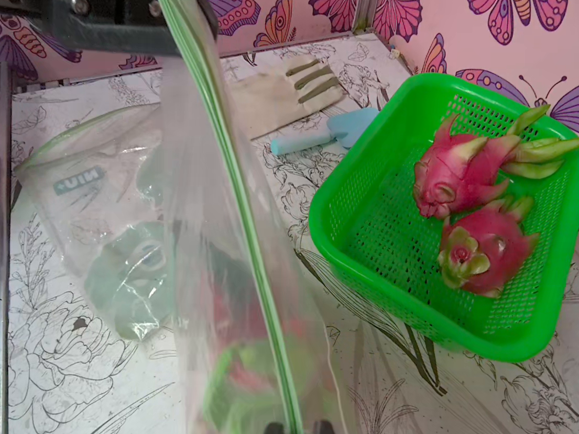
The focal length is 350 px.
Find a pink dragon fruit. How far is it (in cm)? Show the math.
Pixel: (485, 247)
Endpoints: (438, 258), (537, 241)
Apparent size = √((537 − 438)² + (258 − 241)²) = 100 px
True size ≈ 10.8 cm
Depth = focal length × true size / apparent size = 350 × 10.8 / 100 = 37.8 cm
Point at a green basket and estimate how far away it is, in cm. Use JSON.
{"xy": [370, 232], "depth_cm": 49.4}
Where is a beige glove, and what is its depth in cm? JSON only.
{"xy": [276, 97], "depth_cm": 62.3}
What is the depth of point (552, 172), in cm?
48.9
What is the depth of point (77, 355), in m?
0.386
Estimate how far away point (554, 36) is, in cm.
48.3
